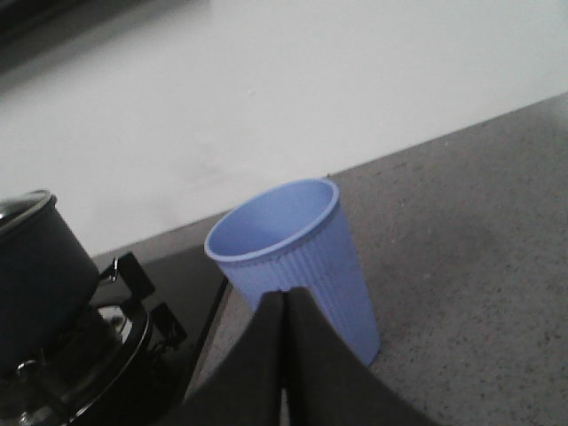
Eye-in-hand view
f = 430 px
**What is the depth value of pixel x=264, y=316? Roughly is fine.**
The camera is 9 cm from pixel x=264, y=316.

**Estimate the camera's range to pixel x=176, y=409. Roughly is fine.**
Roughly 6 cm.

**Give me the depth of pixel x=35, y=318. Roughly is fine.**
Roughly 31 cm.

